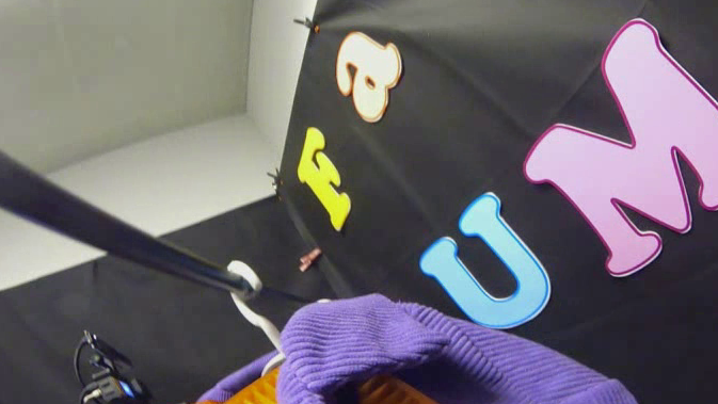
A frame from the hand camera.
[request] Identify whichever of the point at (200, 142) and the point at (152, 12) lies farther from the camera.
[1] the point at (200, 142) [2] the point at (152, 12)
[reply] 1
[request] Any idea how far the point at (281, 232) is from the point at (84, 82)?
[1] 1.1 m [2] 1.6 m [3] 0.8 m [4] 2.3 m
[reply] 2
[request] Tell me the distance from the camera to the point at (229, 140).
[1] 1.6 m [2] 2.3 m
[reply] 2
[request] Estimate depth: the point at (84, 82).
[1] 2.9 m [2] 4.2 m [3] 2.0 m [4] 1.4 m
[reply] 4
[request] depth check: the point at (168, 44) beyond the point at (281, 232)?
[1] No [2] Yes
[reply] 2
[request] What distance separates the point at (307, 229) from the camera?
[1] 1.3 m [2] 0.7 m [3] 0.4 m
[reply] 1
